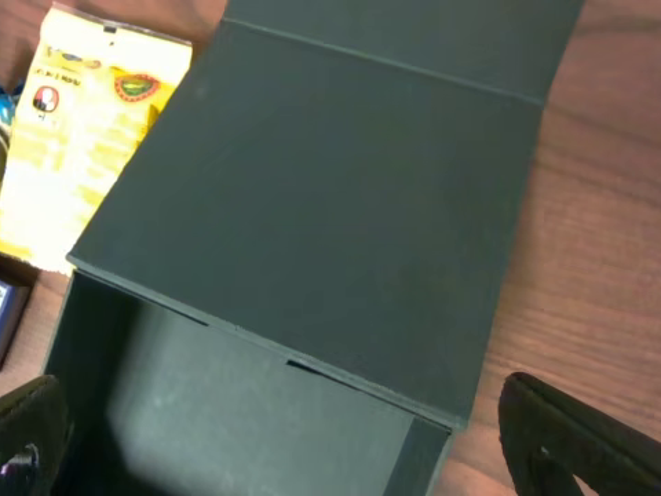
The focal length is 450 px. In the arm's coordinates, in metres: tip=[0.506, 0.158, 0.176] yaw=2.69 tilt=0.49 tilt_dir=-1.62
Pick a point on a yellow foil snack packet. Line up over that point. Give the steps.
Yellow foil snack packet: pixel (109, 68)
Going straight down, the gripper lands at: (325, 330)
Error right in the image ≈ -0.141 m
Error up in the image ≈ 0.152 m
Image right, in the arm's axes = (cos(yaw), sin(yaw)) = (cos(2.69), sin(2.69)) = (-0.900, 0.436)
Image up, in the arm's axes = (-sin(yaw), cos(yaw)) = (-0.436, -0.900)
Move = error right × image right + error up × image up = -0.141 × (-0.900, 0.436) + 0.152 × (-0.436, -0.900) = (0.061, -0.198) m
New position = tip + move = (0.506, 0.158) + (0.061, -0.198) = (0.567, -0.040) m
Length of the move = √(0.061² + (-0.198)²) = 0.207 m
Lined up already (within 0.02 m)? 0.207 ≥ 0.02, so no
